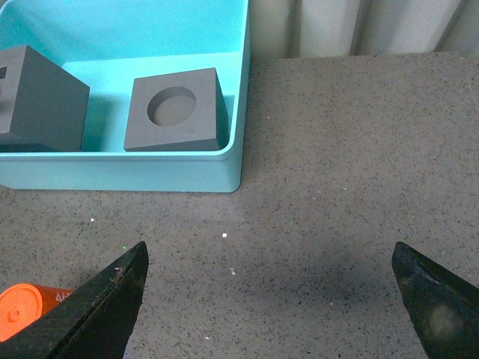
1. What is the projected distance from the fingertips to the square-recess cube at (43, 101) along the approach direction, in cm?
The approach depth from the fingertips to the square-recess cube at (43, 101) is about 23.7cm.
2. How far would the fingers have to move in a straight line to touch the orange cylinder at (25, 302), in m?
The distance from the fingertips to the orange cylinder at (25, 302) is 0.229m.
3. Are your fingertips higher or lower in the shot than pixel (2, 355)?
The fingertips are higher in the shot.
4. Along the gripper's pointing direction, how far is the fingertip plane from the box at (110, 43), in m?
Depth-wise, along the approach, the box at (110, 43) lies in front of the fingers by 0.398m.
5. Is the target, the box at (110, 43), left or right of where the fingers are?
The lateral correction needed for the box at (110, 43) is to the left.
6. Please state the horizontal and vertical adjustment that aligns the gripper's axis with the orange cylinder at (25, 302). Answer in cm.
The in-plane displacement from the gripper axis to the orange cylinder at (25, 302) amounts to 17.5cm left and 12.6cm down.
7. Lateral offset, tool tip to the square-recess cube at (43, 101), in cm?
To line the gripper up with the square-recess cube at (43, 101), it needs to move 21.7cm left.
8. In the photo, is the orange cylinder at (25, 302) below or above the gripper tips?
In the photo, the orange cylinder at (25, 302) is below the gripper tips.
